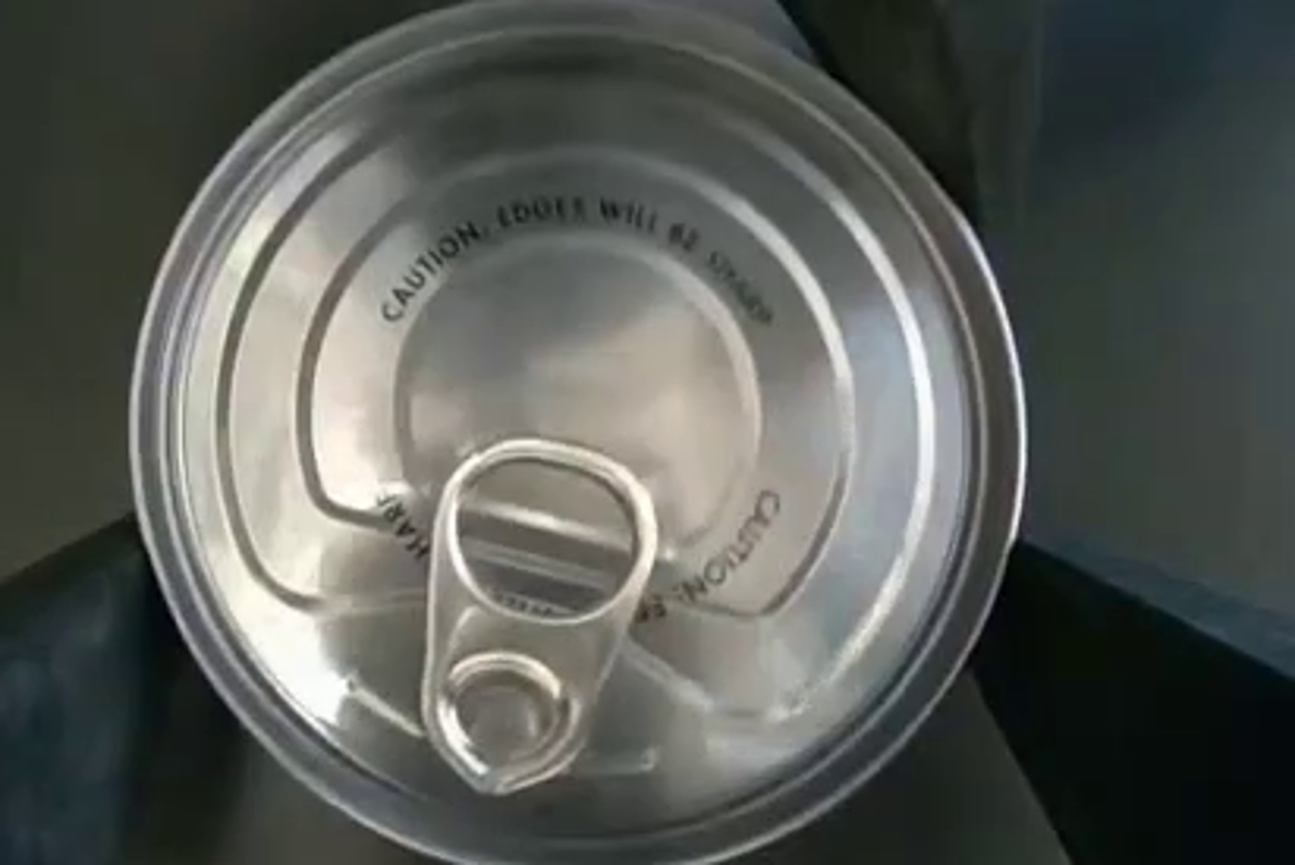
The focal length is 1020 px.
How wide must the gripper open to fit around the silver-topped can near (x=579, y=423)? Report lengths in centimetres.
Just about 8.1 centimetres.
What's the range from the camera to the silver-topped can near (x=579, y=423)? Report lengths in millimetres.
The depth is 98 millimetres.
